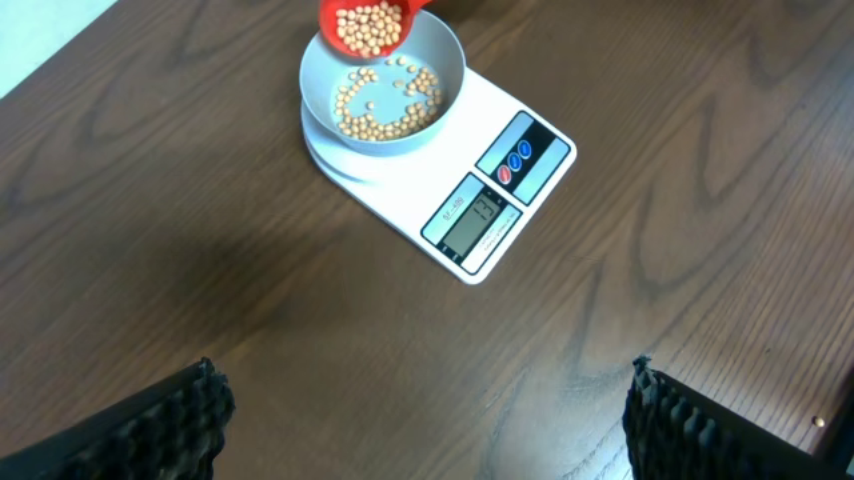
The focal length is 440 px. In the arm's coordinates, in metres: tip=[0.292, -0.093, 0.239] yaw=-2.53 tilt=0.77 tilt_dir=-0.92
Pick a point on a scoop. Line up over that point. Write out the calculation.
Scoop: at (367, 24)
Going straight down, the gripper lands at: (439, 384)
Gap right in the picture ≈ -0.051 m
Gap up in the picture ≈ 0.250 m
Picture right, in the arm's axes = (cos(yaw), sin(yaw)) = (cos(-2.53), sin(-2.53)) = (-0.819, -0.574)
Picture up, in the arm's axes = (-sin(yaw), cos(yaw)) = (0.574, -0.819)
Move = gap right * picture right + gap up * picture up = -0.051 * (-0.819, -0.574) + 0.250 * (0.574, -0.819) = (0.185, -0.175) m
New position = tip + move = (0.292, -0.093) + (0.185, -0.175) = (0.477, -0.268) m
Length of the move = sqrt(0.185^2 + (-0.175)^2) = 0.255 m
Lined up before the move (within 0.02 m)? 0.255 >= 0.02, so no
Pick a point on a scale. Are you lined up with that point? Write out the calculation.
Scale: at (475, 200)
Going straight down, the gripper lands at: (439, 384)
Gap right in the picture ≈ 0.030 m
Gap up in the picture ≈ 0.140 m
Picture right, in the arm's axes = (cos(yaw), sin(yaw)) = (cos(-2.53), sin(-2.53)) = (-0.819, -0.574)
Picture up, in the arm's axes = (-sin(yaw), cos(yaw)) = (0.574, -0.819)
Move = gap right * picture right + gap up * picture up = 0.030 * (-0.819, -0.574) + 0.140 * (0.574, -0.819) = (0.056, -0.132) m
New position = tip + move = (0.292, -0.093) + (0.056, -0.132) = (0.348, -0.225) m
Length of the move = sqrt(0.056^2 + (-0.132)^2) = 0.143 m
Lined up (within 0.02 m)? 0.143 >= 0.02, so no
